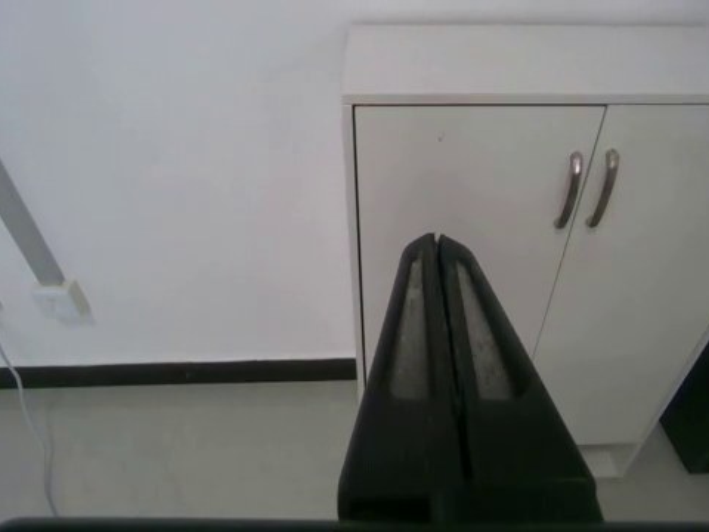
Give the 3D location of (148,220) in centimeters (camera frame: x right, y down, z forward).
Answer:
(-32.7, -7.1, 80.1)

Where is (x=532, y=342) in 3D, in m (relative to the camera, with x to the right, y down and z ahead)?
(0.230, 0.099, 0.604)

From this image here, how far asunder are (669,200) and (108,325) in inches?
37.22

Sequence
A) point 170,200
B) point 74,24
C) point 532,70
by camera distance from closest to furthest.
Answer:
point 532,70, point 74,24, point 170,200

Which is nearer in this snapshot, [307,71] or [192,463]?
[307,71]

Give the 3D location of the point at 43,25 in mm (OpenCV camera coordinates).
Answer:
(-378, -293, 626)

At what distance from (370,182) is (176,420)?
769 mm

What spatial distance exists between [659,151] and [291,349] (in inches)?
29.75

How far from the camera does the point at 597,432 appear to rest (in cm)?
75.6

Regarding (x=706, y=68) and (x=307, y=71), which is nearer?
(x=706, y=68)

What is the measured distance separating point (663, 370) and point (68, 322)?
1.02m

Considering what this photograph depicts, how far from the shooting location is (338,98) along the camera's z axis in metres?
0.67

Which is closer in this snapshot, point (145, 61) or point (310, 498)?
point (145, 61)

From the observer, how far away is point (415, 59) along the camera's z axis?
0.48m

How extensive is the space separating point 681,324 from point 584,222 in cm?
24.3

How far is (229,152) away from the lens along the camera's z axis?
724 millimetres

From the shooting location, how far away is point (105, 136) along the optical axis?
0.71 metres

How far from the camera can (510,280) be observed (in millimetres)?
533

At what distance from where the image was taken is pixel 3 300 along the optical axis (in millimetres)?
920

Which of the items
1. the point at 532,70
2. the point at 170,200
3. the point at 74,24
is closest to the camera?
the point at 532,70

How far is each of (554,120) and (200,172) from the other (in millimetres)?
524

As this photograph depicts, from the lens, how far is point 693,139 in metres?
0.43

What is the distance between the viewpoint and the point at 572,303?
0.56 metres
